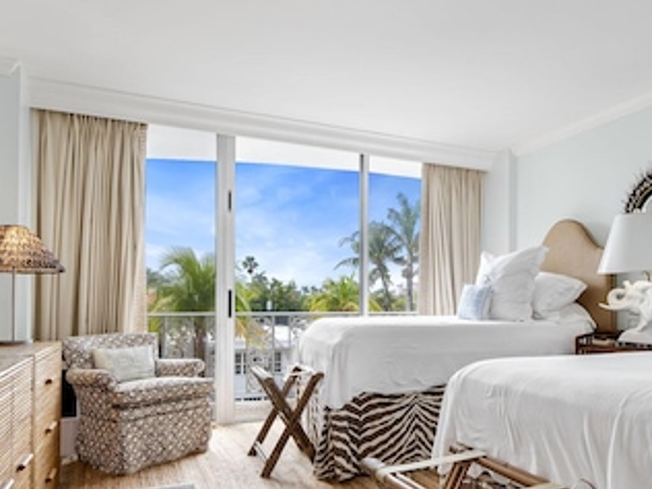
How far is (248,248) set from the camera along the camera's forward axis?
683 centimetres

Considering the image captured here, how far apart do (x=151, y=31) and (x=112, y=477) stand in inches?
97.2

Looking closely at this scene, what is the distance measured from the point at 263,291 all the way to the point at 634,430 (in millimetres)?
5430

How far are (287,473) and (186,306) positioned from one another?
2.86 metres

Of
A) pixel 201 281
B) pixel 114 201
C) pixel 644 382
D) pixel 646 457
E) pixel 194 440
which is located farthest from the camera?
pixel 201 281

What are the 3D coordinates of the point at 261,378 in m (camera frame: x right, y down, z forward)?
(-0.38, 0.84, 3.73)

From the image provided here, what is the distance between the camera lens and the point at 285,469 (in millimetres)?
3604

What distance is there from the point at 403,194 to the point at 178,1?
349cm

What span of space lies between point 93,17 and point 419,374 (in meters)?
2.52

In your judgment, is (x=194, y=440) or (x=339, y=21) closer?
(x=339, y=21)

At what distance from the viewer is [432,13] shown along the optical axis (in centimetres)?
298

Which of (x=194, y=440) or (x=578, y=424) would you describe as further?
(x=194, y=440)

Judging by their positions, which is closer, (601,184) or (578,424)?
(578,424)

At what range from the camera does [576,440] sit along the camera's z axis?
1396 mm

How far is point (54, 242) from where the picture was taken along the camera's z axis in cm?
451

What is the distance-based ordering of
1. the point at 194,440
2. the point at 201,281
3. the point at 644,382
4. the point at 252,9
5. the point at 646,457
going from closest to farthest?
the point at 646,457, the point at 644,382, the point at 252,9, the point at 194,440, the point at 201,281

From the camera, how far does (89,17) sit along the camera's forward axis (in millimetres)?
3400

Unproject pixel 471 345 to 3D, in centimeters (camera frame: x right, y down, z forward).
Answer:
(91, 63, 353)

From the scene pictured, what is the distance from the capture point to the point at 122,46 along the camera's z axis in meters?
3.73

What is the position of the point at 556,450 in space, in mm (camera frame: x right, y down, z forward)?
(620, 558, 1466)

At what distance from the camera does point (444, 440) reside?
198 centimetres

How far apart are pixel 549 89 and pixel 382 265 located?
249cm

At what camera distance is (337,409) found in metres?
3.36
